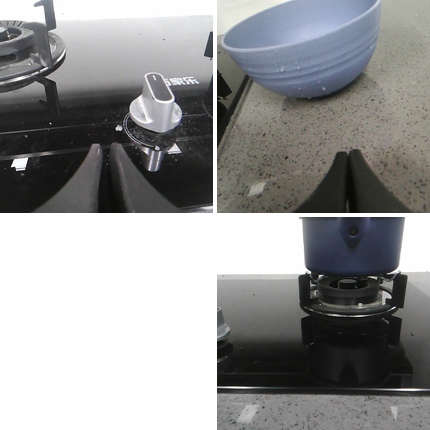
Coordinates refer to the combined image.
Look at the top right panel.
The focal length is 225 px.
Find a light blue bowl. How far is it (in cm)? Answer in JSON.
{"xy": [304, 45], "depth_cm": 15.4}
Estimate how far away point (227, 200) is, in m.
0.154
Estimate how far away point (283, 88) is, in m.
0.188
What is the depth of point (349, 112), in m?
0.201
